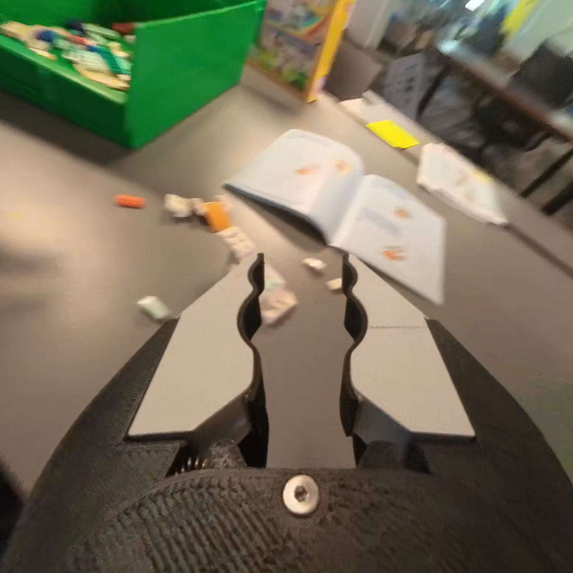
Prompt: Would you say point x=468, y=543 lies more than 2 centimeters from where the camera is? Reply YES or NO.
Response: YES.

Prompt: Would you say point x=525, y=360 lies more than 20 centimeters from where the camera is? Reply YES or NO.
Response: YES.

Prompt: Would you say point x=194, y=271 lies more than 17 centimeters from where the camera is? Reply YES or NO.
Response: YES.

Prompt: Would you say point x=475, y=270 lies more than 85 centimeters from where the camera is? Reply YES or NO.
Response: NO.

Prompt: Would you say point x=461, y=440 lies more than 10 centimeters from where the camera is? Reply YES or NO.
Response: NO.

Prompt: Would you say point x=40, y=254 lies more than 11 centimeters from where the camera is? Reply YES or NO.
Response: YES.

